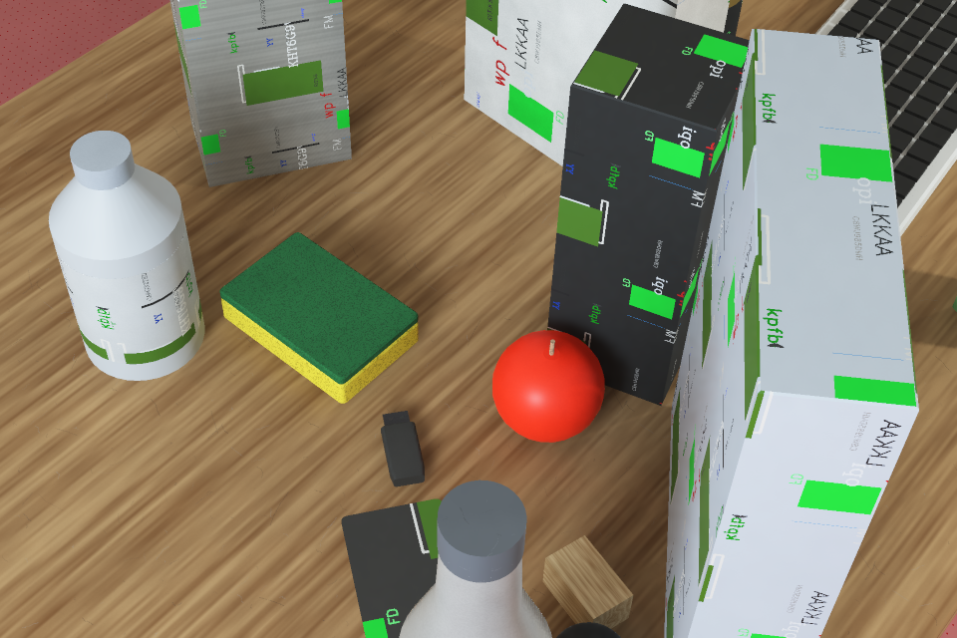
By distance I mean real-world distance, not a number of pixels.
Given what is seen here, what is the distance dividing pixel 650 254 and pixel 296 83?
268 millimetres

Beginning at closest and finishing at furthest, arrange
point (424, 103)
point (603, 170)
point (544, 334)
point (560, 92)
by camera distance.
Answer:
point (603, 170) < point (544, 334) < point (560, 92) < point (424, 103)

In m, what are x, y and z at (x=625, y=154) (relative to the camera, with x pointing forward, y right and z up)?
(0.672, 0.070, 0.078)

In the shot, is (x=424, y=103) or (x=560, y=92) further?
(x=424, y=103)

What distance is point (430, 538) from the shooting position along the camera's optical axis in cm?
73.6

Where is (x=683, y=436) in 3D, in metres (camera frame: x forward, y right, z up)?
(0.710, 0.102, -0.059)

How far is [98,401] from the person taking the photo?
78.9 centimetres

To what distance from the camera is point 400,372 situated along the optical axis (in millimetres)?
807

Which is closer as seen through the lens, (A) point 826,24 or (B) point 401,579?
(B) point 401,579

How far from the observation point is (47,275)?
0.848 m

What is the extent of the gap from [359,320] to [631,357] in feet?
0.505

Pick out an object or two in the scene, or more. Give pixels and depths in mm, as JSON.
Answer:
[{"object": "bottle", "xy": [127, 261], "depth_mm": 726}, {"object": "plug", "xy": [402, 450], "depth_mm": 763}]

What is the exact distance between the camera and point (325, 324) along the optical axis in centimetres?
79.7

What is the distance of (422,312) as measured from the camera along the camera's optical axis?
2.745 feet

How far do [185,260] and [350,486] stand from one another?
5.92 inches

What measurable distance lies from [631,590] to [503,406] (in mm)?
116

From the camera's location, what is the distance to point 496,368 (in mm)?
761

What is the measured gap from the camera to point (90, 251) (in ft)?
2.370
